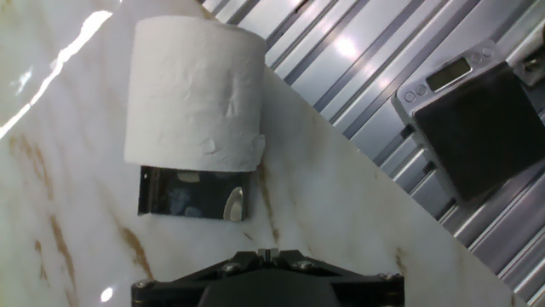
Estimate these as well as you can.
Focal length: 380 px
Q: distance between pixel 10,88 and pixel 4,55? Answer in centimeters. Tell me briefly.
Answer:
A string stretched from pixel 10,88 to pixel 4,55 would measure 2.8 cm.
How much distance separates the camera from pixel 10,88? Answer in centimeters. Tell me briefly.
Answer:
From where the picture was taken, pixel 10,88 is about 32.0 cm away.
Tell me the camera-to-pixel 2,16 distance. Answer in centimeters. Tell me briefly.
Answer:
Measured from the camera, pixel 2,16 is 32.5 cm away.
